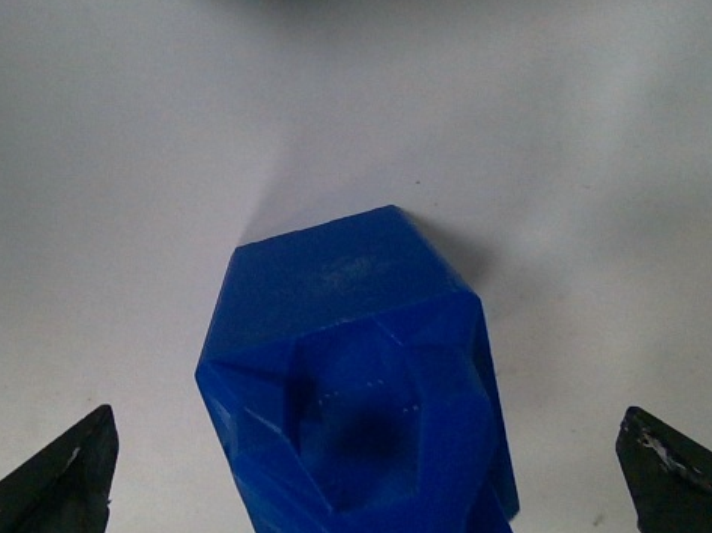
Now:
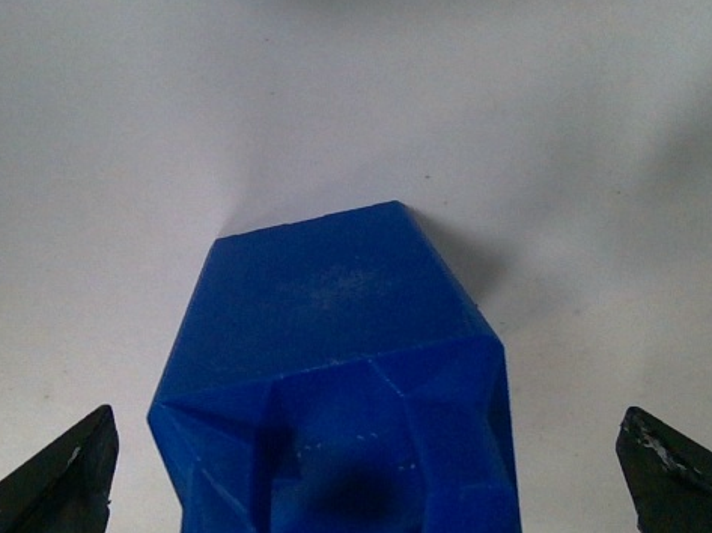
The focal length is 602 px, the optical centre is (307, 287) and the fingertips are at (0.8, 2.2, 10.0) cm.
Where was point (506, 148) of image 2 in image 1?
[486, 153]
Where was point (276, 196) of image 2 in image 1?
[288, 208]
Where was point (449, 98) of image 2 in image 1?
[433, 113]
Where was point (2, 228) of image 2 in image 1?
[49, 247]
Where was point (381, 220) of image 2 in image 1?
[379, 219]
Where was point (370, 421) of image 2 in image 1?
[377, 371]
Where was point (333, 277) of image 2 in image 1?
[340, 265]
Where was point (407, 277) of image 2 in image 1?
[401, 258]
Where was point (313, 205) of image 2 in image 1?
[321, 214]
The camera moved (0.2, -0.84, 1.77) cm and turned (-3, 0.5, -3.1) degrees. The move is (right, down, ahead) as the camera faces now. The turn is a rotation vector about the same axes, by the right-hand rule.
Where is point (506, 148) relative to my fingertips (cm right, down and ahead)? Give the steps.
Same point in image 1: (486, 153)
Lens distortion: small
Corrected for the turn = (486, 153) rotated by (3, -0.5, 3.1) degrees = (490, 130)
Shift in y = 130 - 148 = -18 px
Pixels from centre = 130 - 287 = -157 px
Depth = (focal length * move down - pixels from centre * move ahead) / shift = (602 * (-0.84) - (-157) * 1.77) / (-18) = (-505.68 - (-277.89)) / (-18) = -227.79 / (-18) = 12.7 cm
Right of the camera = (x - centre x) * depth / focal length = (506 - 307) * 12.7 / 602 = 4.2 cm
Down from the camera = (y - centre y) * depth / focal length = (148 - 287) * 12.7 / 602 = -2.9 cm
Offset = (right, down, depth) - fingertips = (4.2, -2.9, 12.7) - (0.8, 2.2, 10.0) = (3.4, -5.1, 2.7) cm
Between the fingers? no
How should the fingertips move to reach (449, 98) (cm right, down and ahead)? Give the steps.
Same point in image 1: (433, 113)
Lens distortion: small
Corrected for the turn = (433, 113) rotated by (3, -0.5, 3.1) degrees = (440, 86)
Shift in y = 86 - 98 = -12 px
Pixels from centre = 86 - 287 = -201 px
Depth = (focal length * move down - pixels from centre * move ahead) / shift = (602 * (-0.84) - (-201) * 1.77) / (-12) = (-505.68 - (-355.77)) / (-12) = -149.91 / (-12) = 12.5 cm
Right of the camera = (x - centre x) * depth / focal length = (449 - 307) * 12.5 / 602 = 2.9 cm
Down from the camera = (y - centre y) * depth / focal length = (98 - 287) * 12.5 / 602 = -3.9 cm
Offset = (right, down, depth) - fingertips = (2.9, -3.9, 12.5) - (0.8, 2.2, 10.0) = (2.1, -6.1, 2.5) cm
Between the fingers? no
